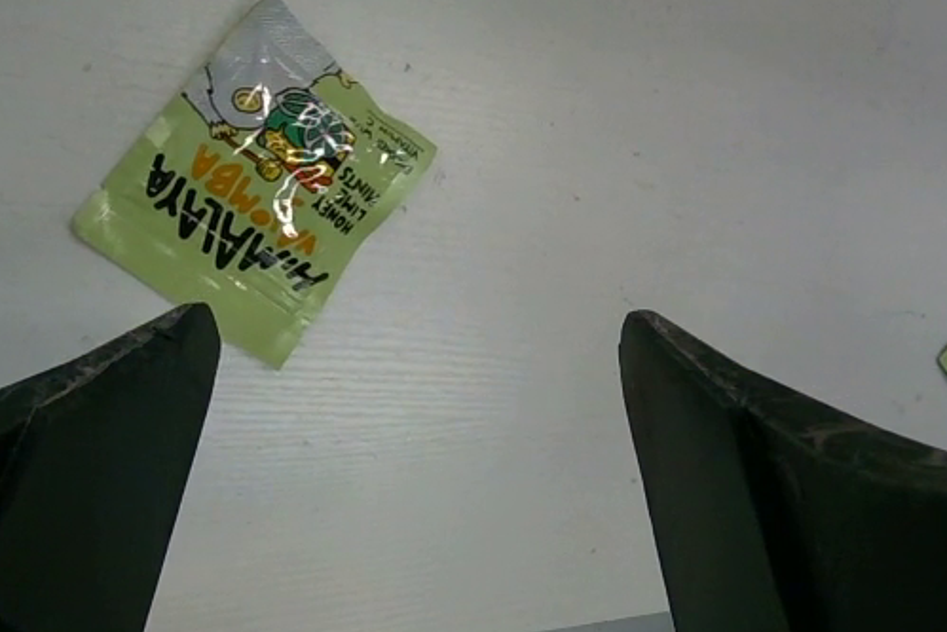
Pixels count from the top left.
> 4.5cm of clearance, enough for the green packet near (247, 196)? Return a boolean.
False
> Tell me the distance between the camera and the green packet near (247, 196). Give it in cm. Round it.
27
